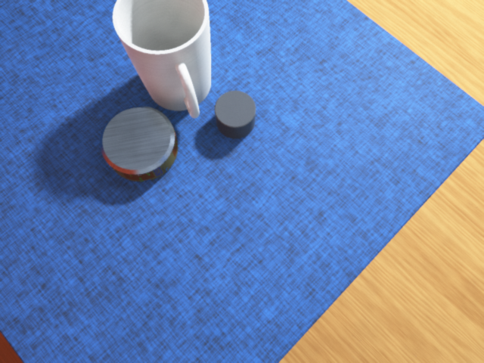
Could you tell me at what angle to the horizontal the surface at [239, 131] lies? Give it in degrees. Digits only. 90
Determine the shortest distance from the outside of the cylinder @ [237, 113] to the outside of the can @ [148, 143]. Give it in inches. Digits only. 2.0
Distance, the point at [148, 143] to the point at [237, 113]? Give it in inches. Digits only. 4.2
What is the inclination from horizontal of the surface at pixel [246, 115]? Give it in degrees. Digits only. 0
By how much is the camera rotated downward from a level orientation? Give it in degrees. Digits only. 72
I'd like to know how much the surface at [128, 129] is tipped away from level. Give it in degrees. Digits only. 0
